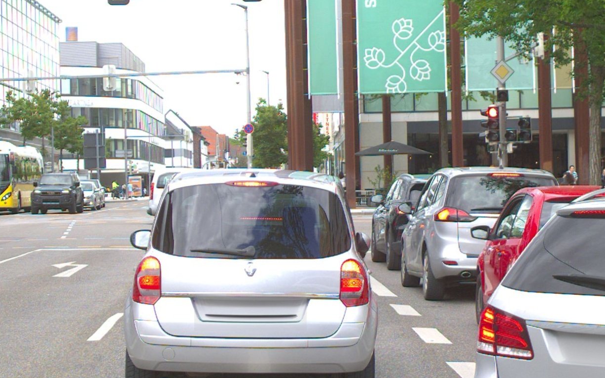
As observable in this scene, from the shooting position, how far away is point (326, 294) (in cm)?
1070

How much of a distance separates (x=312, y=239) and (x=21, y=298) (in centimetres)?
999

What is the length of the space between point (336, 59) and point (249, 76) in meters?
3.65

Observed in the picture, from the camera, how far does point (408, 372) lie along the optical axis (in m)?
13.2

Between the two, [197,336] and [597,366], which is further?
[197,336]

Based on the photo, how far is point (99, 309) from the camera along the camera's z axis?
18.8 meters

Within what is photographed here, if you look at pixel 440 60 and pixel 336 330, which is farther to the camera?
pixel 440 60

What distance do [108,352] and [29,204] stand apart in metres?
62.0

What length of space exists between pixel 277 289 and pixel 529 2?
67.9ft

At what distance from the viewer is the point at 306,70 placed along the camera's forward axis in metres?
74.7

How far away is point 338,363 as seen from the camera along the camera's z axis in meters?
10.7

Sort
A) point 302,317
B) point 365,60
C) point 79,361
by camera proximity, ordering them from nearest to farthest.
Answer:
point 302,317, point 79,361, point 365,60

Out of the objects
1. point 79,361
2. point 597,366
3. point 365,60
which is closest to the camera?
point 597,366

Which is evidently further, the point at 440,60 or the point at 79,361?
the point at 440,60

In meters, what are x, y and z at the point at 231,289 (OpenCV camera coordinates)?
(-0.45, 0.63, 10.69)

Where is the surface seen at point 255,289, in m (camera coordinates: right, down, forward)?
(-0.30, 0.63, 10.70)

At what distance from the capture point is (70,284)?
23161 mm

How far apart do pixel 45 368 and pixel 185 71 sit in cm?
5646

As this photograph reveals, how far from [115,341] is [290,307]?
4962 mm

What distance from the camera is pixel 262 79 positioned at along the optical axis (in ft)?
227

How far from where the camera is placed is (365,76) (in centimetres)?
6866

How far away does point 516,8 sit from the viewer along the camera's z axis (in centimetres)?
2998

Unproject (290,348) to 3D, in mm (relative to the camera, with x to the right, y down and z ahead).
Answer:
(-75, 997, 10657)
